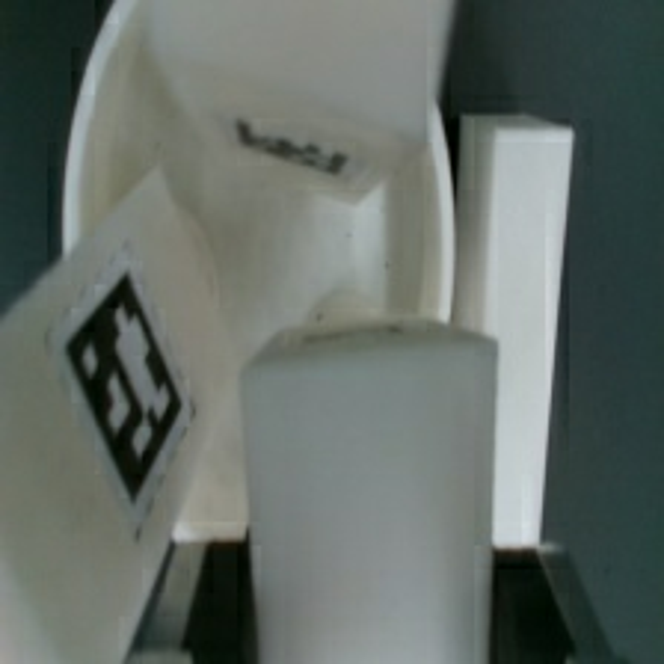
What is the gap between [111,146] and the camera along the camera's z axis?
0.399ft

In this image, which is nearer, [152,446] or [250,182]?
[152,446]

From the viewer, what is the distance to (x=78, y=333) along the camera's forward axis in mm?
84

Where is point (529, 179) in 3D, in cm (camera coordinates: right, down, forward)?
(5.0, -2.1, 12.1)

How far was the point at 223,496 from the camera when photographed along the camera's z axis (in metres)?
0.14

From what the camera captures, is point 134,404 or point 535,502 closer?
point 134,404

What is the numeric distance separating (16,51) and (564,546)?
0.678 feet

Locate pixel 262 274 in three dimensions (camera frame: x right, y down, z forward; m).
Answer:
(-0.024, -0.009, 0.149)

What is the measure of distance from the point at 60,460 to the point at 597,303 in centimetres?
16.0

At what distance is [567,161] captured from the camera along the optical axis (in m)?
0.12

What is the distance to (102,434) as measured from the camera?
0.276 feet

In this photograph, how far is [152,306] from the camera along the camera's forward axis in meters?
0.10

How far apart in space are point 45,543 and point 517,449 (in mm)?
114

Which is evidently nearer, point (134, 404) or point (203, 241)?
point (134, 404)

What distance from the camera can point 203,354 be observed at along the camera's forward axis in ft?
0.38

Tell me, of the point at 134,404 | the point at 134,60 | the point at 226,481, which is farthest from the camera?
the point at 226,481

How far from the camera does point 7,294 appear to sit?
150mm

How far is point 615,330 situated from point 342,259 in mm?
97

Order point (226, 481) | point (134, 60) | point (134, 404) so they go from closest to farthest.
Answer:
1. point (134, 404)
2. point (134, 60)
3. point (226, 481)

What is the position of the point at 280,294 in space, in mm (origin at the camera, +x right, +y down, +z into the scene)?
(-18, -6, 150)

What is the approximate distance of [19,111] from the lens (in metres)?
0.14

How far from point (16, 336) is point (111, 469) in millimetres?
20
